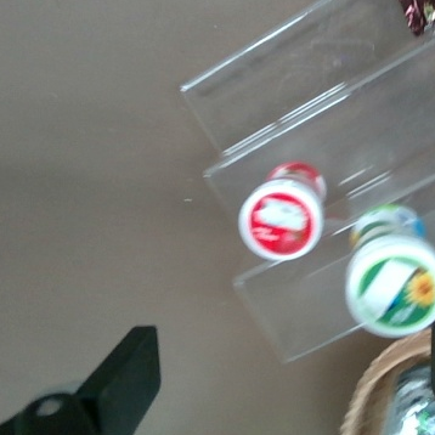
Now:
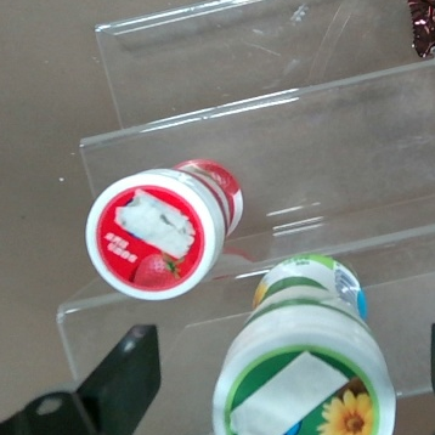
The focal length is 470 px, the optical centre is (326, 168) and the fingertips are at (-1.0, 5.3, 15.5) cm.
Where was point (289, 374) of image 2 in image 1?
[384, 272]
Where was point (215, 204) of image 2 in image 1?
[312, 192]
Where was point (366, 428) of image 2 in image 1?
[432, 289]
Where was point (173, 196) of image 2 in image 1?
[286, 195]
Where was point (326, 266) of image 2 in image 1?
[390, 210]
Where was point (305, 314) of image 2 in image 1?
[384, 240]
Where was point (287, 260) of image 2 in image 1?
[365, 213]
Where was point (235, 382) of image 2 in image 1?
[357, 283]
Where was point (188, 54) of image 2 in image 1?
[248, 85]
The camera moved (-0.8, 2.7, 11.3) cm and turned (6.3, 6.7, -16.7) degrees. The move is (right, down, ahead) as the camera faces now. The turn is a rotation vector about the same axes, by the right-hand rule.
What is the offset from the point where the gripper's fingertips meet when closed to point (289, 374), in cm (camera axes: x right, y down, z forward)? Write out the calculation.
In image 1: (384, 272)
Lens distortion: small
Corrected for the turn = (384, 272) rotated by (-6.3, -6.7, 16.7) degrees = (290, 331)
Parallax in y = 331 - 374 = -43 px
Pixels from centre = 331 - 168 = 163 px
Depth = (focal length · move down - pixels from centre · move ahead) / parallax = (470 · 2.7 - 163 · 11.3) / (-43) = (1269 - 1841.9) / (-43) = -572.9 / (-43) = 13.3 cm
Right of the camera = (x - centre x) · depth / focal length = (289 - 326) · 13.3 / 470 = -1.0 cm
Down from the camera = (y - centre y) · depth / focal length = (374 - 168) · 13.3 / 470 = 5.8 cm
Offset = (right, down, depth) - fingertips = (-1.0, 5.8, 13.3) - (-1.0, 5.3, 15.5) = (0.0, 0.5, -2.2) cm
Between the fingers? yes
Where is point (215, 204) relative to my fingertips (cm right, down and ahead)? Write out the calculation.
In image 1: (312, 192)
Lens distortion: small
Corrected for the turn = (312, 192) rotated by (-6.3, -6.7, 16.7) degrees = (243, 231)
Parallax in x = 243 - 215 = 28 px
Pixels from centre = 243 - 326 = -83 px
Depth = (focal length · move right - pixels from centre · move ahead) / parallax = (470 · (-0.8) - (-83) · 11.3) / 28 = (-376 - (-937.9)) / 28 = 561.9 / 28 = 20.1 cm
Right of the camera = (x - centre x) · depth / focal length = (215 - 326) · 20.1 / 470 = -4.7 cm
Down from the camera = (y - centre y) · depth / focal length = (204 - 168) · 20.1 / 470 = 1.5 cm
Offset = (right, down, depth) - fingertips = (-4.7, 1.5, 20.1) - (-1.0, 5.3, 15.5) = (-3.7, -3.8, 4.6) cm
Between the fingers? no
